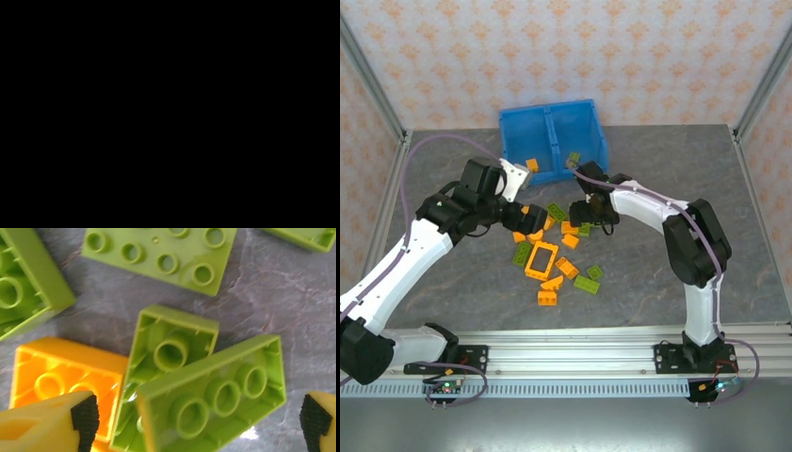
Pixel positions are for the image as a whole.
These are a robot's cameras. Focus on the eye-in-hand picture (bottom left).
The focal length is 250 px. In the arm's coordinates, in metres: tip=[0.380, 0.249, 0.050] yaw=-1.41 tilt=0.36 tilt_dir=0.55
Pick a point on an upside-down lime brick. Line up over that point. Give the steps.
Upside-down lime brick: at (212, 400)
Going straight down, the gripper lands at: (199, 402)
Error right in the picture ≈ 0.004 m
Error up in the picture ≈ 0.002 m
Picture right, in the arm's axes = (cos(yaw), sin(yaw)) = (cos(-1.41), sin(-1.41)) = (0.160, -0.987)
Picture up, in the arm's axes = (-sin(yaw), cos(yaw)) = (0.987, 0.160)
Move = error right × picture right + error up × picture up = 0.004 × (0.160, -0.987) + 0.002 × (0.987, 0.160) = (0.003, -0.004) m
Target = tip + move = (0.380, 0.249) + (0.003, -0.004) = (0.383, 0.245) m
Distance to move = √(0.003² + (-0.004)²) = 0.005 m
Lined up before moving (within 0.02 m)? 0.005 < 0.02, so yes
